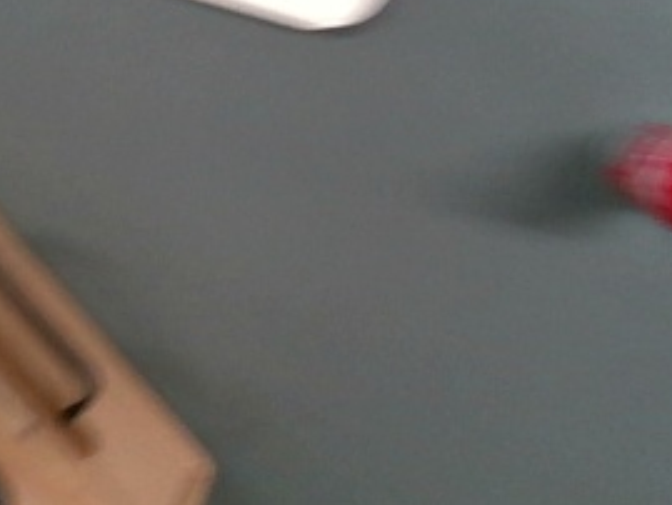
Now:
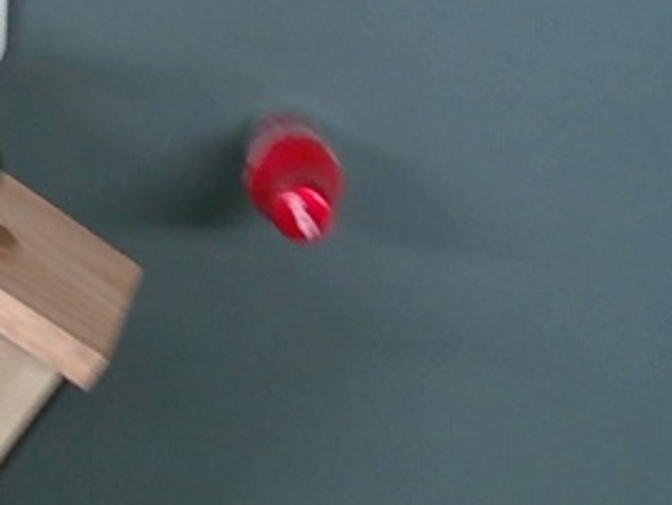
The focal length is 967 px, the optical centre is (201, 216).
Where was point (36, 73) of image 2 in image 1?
[403, 31]
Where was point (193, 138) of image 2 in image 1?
[550, 134]
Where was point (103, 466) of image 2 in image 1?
[356, 456]
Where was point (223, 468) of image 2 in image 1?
[482, 490]
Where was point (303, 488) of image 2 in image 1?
out of view
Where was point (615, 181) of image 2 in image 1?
out of view
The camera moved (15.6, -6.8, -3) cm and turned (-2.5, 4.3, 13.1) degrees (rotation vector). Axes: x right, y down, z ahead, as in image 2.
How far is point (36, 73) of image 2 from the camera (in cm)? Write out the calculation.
In image 1: (403, 31)
Lens distortion: small
Corrected for the turn = (403, 31) rotated by (2.5, -4.3, -13.1) degrees = (279, -43)
Shift in x = 279 - 36 = 243 px
Pixels from centre = 279 - 201 = 78 px
Depth = (focal length * move right - pixels from centre * move ahead) / shift = (967 * 15.6 - 78 * (-3)) / 243 = (15085.2 - (-234)) / 243 = 15319.2 / 243 = 63.0 cm
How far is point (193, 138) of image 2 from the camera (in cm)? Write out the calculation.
In image 1: (550, 134)
Lens distortion: small
Corrected for the turn = (550, 134) rotated by (2.5, -4.3, -13.1) degrees = (441, 26)
Shift in x = 441 - 193 = 248 px
Pixels from centre = 441 - 201 = 240 px
Depth = (focal length * move right - pixels from centre * move ahead) / shift = (967 * 15.6 - 240 * (-3)) / 248 = (15085.2 - (-720)) / 248 = 15805.2 / 248 = 63.7 cm
